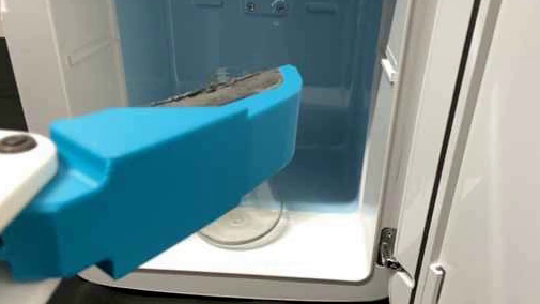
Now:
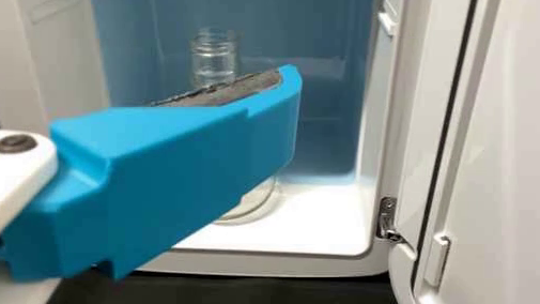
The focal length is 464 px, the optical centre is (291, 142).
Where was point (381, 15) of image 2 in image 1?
[383, 61]
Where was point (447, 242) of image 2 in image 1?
[442, 272]
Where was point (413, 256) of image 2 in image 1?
[411, 284]
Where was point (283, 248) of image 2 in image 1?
[290, 273]
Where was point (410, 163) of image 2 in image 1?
[408, 197]
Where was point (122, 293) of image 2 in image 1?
out of view
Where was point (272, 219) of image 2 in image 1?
[279, 245]
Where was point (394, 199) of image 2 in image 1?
[393, 230]
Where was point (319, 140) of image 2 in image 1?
[324, 169]
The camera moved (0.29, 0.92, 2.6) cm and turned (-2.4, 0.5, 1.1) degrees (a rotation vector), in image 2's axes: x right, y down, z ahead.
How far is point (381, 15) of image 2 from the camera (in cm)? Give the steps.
In image 1: (383, 61)
Lens distortion: small
With the camera's turn undone = (383, 61) rotated by (2.4, -0.5, -1.1) degrees = (378, 39)
Shift in y = 39 - 15 = 24 px
Pixels from centre = 39 - 142 = -103 px
Depth = (focal length * move down - pixels from centre * move ahead) / shift = (464 * 0.92 - (-103) * 2.6) / 24 = (426.88 - (-267.8)) / 24 = 694.68 / 24 = 28.9 cm
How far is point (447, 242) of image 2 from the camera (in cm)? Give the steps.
In image 1: (442, 272)
Lens distortion: small
With the camera's turn undone = (442, 272) rotated by (2.4, -0.5, -1.1) degrees = (438, 248)
Shift in x = 438 - 447 = -9 px, too small to triangulate
Estimated depth ≈ 26.0 cm
